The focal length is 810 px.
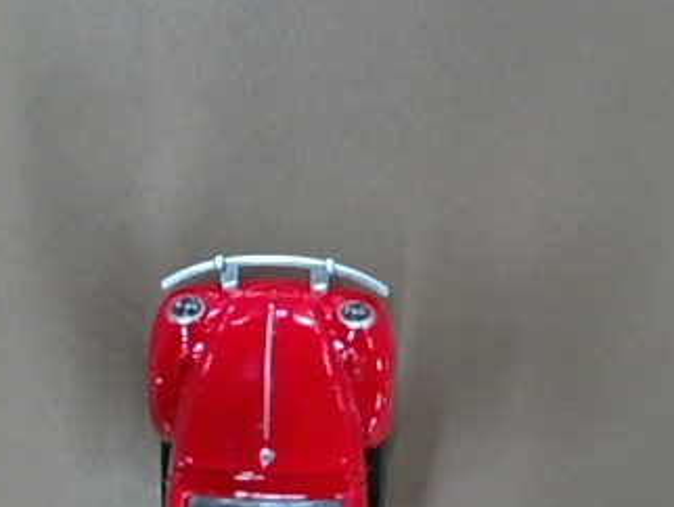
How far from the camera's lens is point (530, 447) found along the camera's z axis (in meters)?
0.17

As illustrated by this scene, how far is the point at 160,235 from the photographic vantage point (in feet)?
0.52

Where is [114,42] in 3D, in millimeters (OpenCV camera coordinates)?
(-42, -40, 155)

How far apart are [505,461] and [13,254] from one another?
108 millimetres

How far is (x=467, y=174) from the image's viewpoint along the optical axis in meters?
0.16

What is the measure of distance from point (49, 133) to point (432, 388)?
3.57 inches

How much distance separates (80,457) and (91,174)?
57 millimetres

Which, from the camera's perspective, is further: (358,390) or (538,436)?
(538,436)

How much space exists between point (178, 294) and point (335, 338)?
3.0 centimetres

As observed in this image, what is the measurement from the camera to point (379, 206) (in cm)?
16.0

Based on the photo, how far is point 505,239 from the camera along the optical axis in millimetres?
162

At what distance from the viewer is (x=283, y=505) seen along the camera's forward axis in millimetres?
134

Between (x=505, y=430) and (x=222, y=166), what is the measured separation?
78 millimetres

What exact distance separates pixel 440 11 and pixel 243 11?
3.7cm

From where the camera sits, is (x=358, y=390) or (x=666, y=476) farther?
(x=666, y=476)

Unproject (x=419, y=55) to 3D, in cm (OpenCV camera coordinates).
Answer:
(1.6, -3.8, 15.8)

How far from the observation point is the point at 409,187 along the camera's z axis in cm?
16.0

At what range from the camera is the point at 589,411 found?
167 mm

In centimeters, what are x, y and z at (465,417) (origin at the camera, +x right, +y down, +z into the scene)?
(2.6, 3.4, 16.6)

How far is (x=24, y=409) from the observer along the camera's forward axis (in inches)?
6.33
